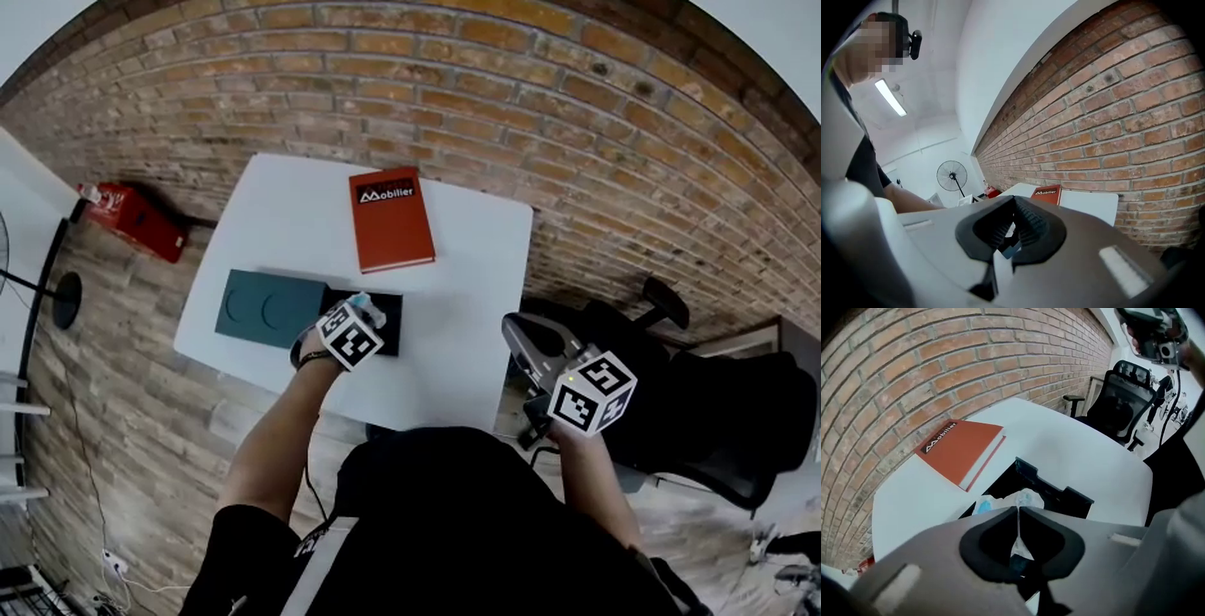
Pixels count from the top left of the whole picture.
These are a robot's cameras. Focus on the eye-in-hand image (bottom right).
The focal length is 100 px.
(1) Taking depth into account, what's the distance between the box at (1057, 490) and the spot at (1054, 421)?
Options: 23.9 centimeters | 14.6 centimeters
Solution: 23.9 centimeters
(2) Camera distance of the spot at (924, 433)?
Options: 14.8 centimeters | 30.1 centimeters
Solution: 30.1 centimeters
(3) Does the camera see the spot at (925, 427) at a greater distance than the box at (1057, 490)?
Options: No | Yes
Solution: Yes
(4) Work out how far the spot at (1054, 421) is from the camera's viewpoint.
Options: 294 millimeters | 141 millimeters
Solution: 294 millimeters
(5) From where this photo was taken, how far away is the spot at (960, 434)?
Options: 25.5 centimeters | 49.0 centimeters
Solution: 25.5 centimeters
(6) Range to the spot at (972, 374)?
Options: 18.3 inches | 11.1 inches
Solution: 11.1 inches
